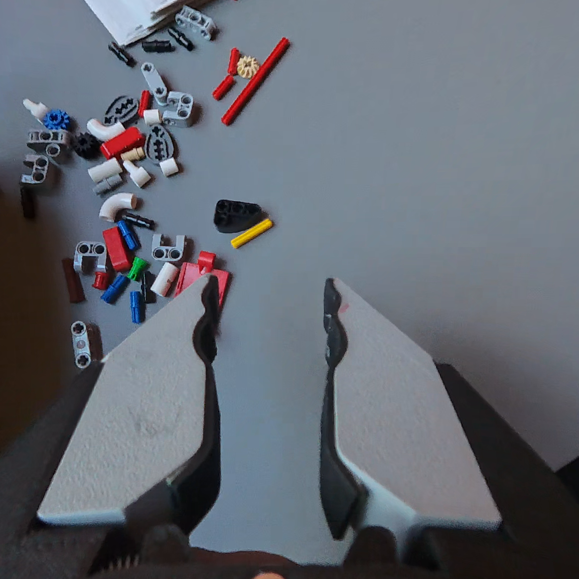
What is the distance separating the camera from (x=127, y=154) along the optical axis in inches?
8.63

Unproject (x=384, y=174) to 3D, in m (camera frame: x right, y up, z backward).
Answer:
(0.051, 0.061, -0.228)

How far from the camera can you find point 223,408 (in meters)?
0.19

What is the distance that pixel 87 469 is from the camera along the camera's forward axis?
0.217 ft

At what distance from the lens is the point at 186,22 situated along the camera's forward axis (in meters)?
0.24

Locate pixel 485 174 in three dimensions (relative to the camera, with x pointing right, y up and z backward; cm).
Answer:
(10.6, 6.0, -23.0)

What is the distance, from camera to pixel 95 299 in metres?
0.20

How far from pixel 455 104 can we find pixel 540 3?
0.09m

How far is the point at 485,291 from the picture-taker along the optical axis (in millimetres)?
213

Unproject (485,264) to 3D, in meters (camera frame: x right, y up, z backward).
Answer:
(0.102, 0.011, -0.217)

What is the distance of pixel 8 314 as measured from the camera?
0.657 feet

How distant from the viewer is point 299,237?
0.22 meters

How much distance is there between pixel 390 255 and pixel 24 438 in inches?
7.19

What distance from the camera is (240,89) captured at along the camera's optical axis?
9.35 inches

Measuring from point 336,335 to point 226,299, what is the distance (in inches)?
4.43

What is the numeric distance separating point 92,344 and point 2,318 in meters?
0.05
